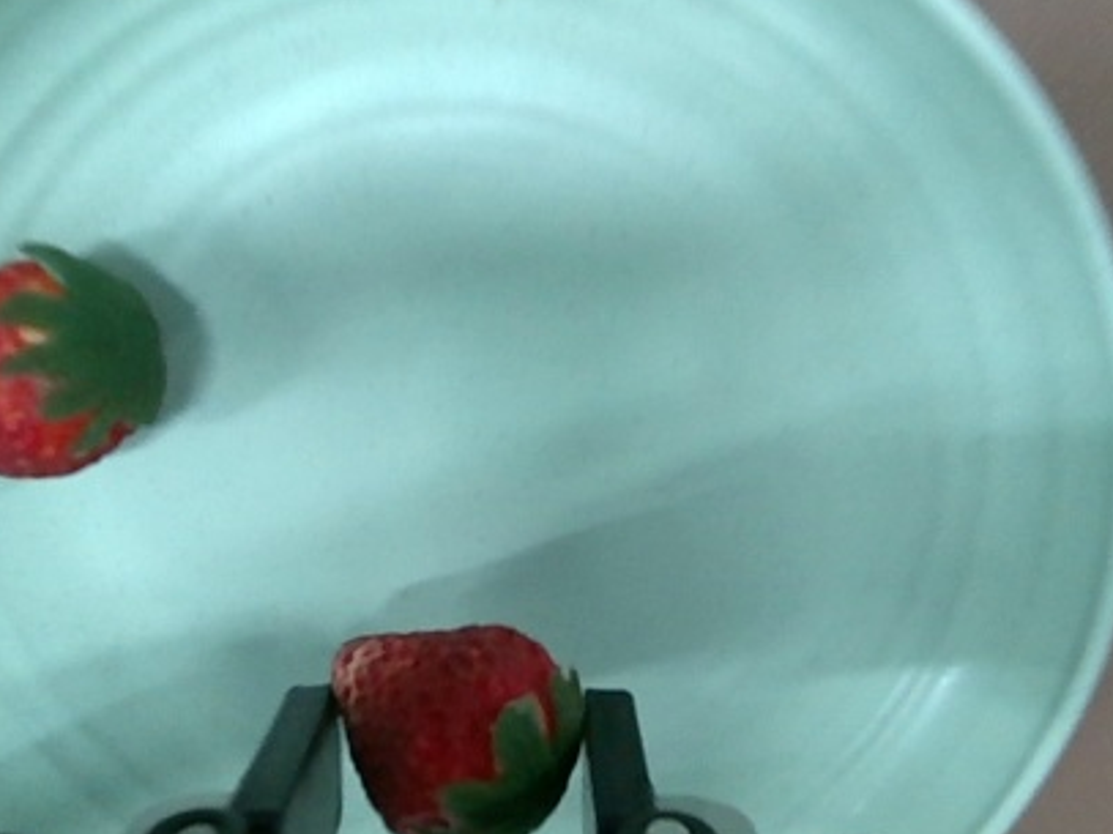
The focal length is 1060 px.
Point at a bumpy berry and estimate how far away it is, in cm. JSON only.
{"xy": [452, 736], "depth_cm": 13.9}
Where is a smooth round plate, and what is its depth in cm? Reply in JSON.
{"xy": [791, 228], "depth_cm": 16.2}
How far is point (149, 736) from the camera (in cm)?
18.1
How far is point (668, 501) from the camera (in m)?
0.174
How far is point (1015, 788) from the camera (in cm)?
16.3
